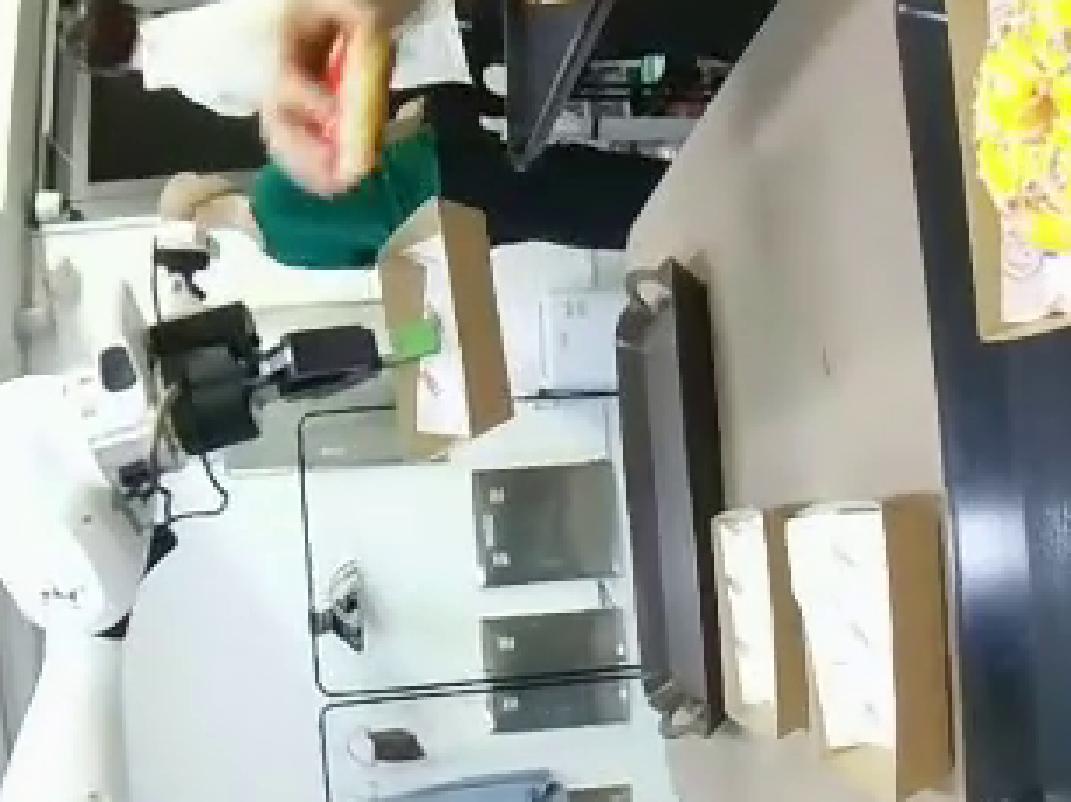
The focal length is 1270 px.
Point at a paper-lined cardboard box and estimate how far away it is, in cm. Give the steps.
Position in the image: (435, 264)
Opposite edges: (423, 206), (459, 438)
Size in the image = sqrt((459 - 423)^2 + (438 - 206)^2) = 235 px
Actual size ≈ 14.2 cm
Depth = focal length * actual size / size in the image = 1270 * 14.2 / 235 = 76.7 cm
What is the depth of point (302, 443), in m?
4.216
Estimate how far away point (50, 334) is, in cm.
411.0
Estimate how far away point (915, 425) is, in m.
0.598
